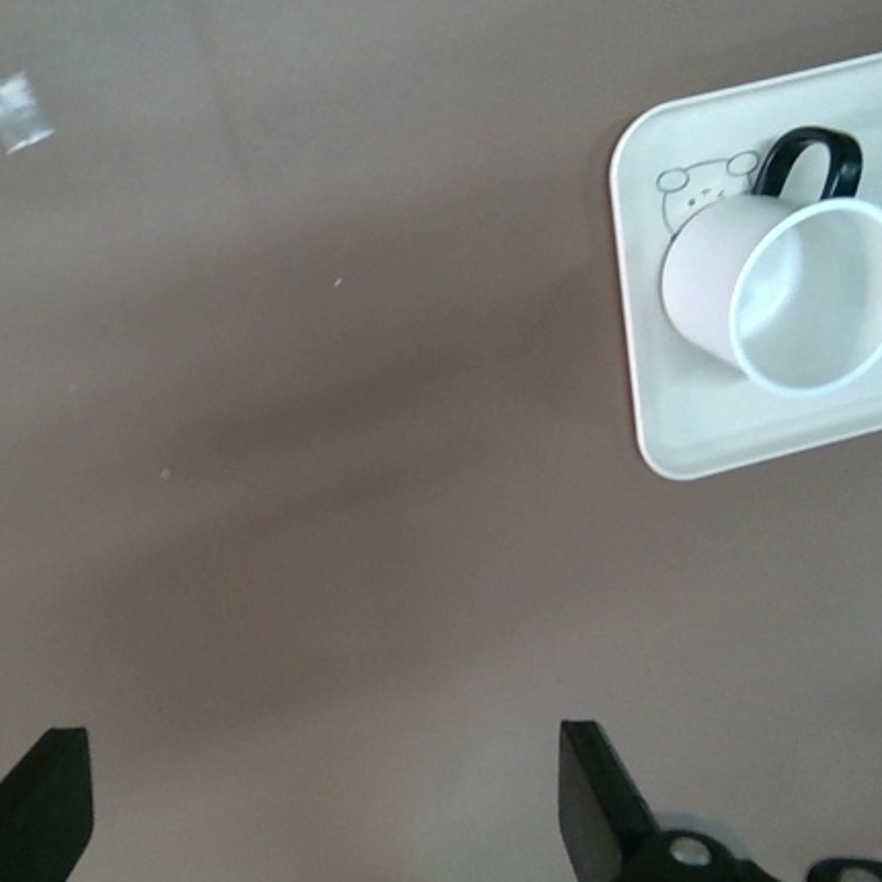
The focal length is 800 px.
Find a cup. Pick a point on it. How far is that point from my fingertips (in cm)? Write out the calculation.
Where the fingertips would meet: at (329, 742), depth: about 16.4 cm
Cup: at (794, 290), depth: about 46.1 cm
Ahead = object depth - fingertip depth = 46.1 - 16.4 = 29.7 cm
Right of the fingertips: about 25.3 cm
Down from the fingertips: about -15.1 cm
Distance = sqrt(ahead^2 + right^2 + down^2) = sqrt(29.7^2 + 25.3^2 + (-15.1)^2) = 41.8 cm
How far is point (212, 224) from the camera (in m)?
0.407
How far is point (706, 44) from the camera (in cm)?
40.9
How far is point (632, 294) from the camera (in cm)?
45.0
